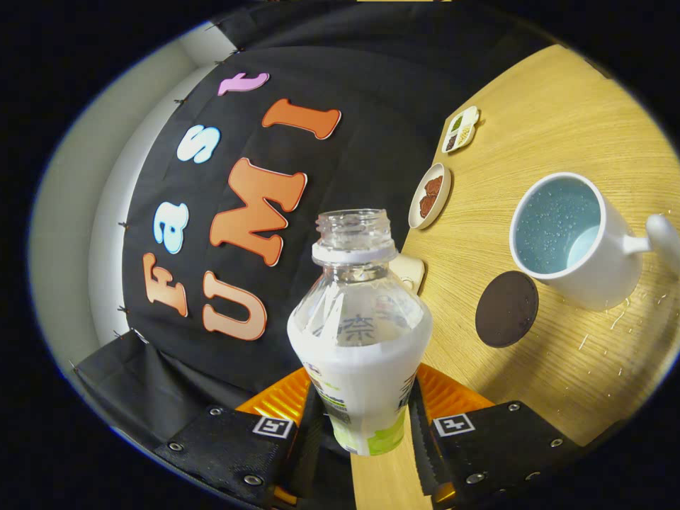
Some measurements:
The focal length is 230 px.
Less than 40 centimeters between the lens and the dark round coaster? (yes/no) yes
How much distance separates the camera from the point at (205, 171)? Answer in a sentence. It's 67.9 centimeters away.
Please verify whether the lens is less than 7.2 centimeters from the point at (499, 377). (yes/no) no
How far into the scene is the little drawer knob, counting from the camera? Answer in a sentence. I can't answer that: there isn't a little drawer knob in the photo.
Give the pixel coordinates of the bottle. (360, 333)
